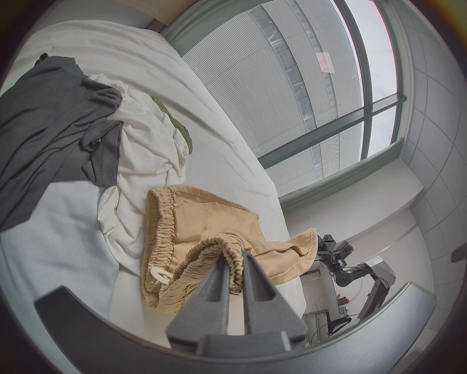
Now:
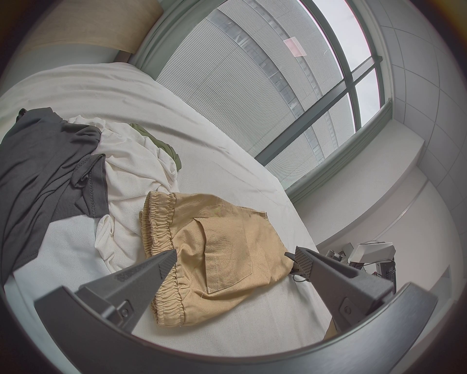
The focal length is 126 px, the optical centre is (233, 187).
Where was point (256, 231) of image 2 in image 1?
[247, 231]
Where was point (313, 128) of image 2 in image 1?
[320, 145]
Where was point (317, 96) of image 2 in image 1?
[332, 115]
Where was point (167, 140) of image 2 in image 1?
[183, 121]
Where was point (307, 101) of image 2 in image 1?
[322, 118]
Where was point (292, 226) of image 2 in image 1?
[278, 233]
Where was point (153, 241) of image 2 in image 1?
[160, 224]
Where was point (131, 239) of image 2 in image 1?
[134, 216]
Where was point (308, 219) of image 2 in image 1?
[294, 231]
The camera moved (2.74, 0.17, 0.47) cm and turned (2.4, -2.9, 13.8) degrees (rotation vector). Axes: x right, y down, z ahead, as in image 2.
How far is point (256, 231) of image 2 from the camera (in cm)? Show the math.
Match in image 1: (247, 231)
Lens distortion: small
Without the rotation = (247, 231) rotated by (-2.4, 2.9, -13.8) degrees = (265, 232)
Disparity in x = 265 - 256 = 9 px, too small to triangulate
Estimated depth: about 37.7 cm
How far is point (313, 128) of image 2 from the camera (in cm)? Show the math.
Match in image 1: (320, 145)
Lens distortion: too large to triangulate
Estimated depth: about 125.5 cm
